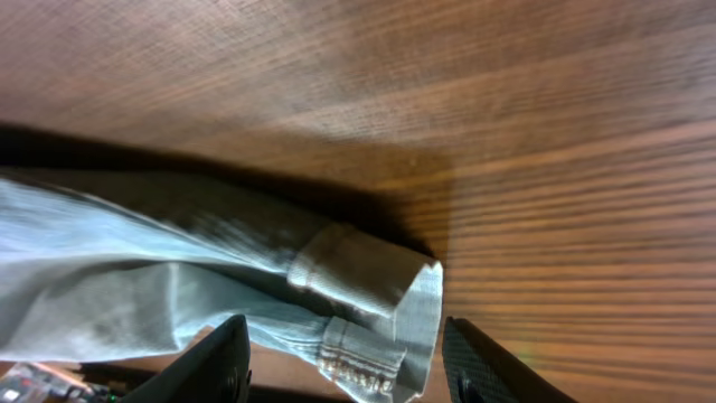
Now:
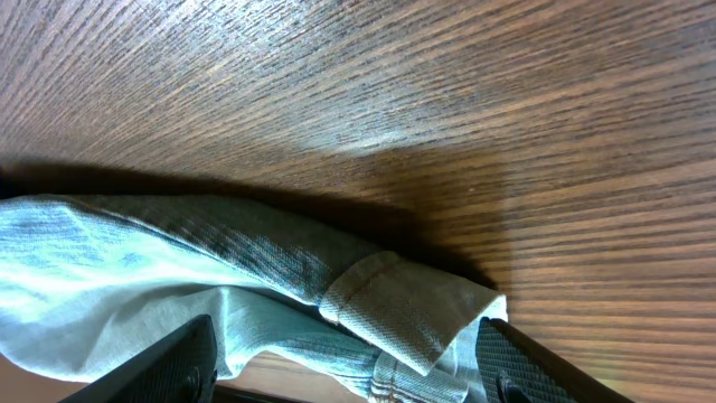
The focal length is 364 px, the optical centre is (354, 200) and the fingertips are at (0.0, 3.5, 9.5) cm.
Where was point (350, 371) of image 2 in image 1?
[302, 336]
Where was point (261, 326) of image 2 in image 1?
[214, 297]
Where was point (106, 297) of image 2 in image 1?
[38, 271]
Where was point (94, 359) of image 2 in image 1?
[23, 336]
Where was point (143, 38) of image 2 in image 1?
out of view
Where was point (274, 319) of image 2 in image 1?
[227, 291]
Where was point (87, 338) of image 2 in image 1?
[13, 314]
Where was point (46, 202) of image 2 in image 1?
out of view
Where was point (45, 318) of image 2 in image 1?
out of view
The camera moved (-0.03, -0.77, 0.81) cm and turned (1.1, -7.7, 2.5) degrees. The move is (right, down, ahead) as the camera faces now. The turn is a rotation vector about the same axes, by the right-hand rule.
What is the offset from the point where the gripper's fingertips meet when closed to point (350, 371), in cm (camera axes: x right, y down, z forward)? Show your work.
Match in image 1: (302, 336)
Lens distortion: small
Without the rotation = (302, 336) rotated by (-1.1, 7.7, -2.5) degrees = (357, 344)
Disparity in y = 344 − 371 = -27 px
Pixels from centre = 344 − 200 = 144 px
Depth = (focal length × move down − pixels from centre × move ahead) ÷ disparity = (364 × (-0.77) − 144 × 0.81) ÷ (-27) = (-280.28 − 116.64) ÷ (-27) = -396.92 ÷ (-27) = 14.7 cm
Right of the camera = (x − centre x) × depth ÷ focal length = (350 − 354) × 14.7 ÷ 364 = -0.2 cm
Down from the camera = (y − centre y) × depth ÷ focal length = (371 − 200) × 14.7 ÷ 364 = 6.9 cm
Offset = (right, down, depth) − fingertips = (-0.2, 6.9, 14.7) − (0.0, 3.5, 9.5) = (-0.2, 3.4, 5.2) cm
Would the fingertips close on that exact spot? no
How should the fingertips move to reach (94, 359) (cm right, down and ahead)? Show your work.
Match in image 1: (23, 336)
Lens distortion: small, but the point shifts too little to triangulate reliably
Depth by eye ≈ 22.5 cm
Right of the camera ≈ -16.3 cm
Down from the camera ≈ 10.0 cm
Offset = (right, down, depth) − fingertips = (-16.3, 10.0, 22.5) − (0.0, 3.5, 9.5) = (-16.3, 6.5, 13.0) cm
Would the fingertips close on that exact spot? no
